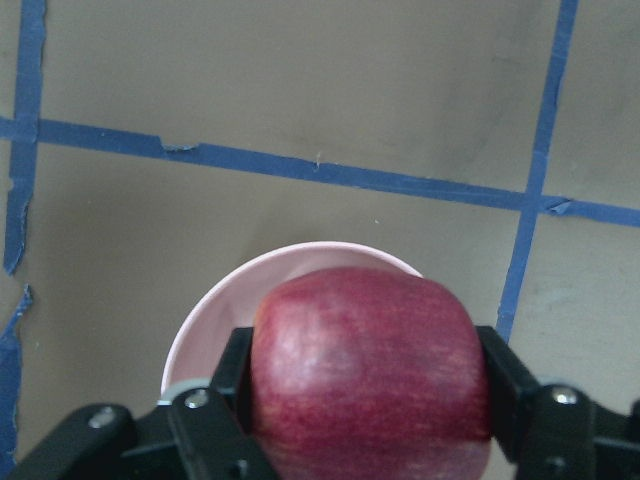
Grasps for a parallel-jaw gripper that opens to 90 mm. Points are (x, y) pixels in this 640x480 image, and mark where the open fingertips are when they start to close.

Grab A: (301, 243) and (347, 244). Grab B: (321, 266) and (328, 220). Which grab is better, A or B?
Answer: B

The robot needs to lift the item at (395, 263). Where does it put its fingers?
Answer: [[332, 266], [343, 222]]

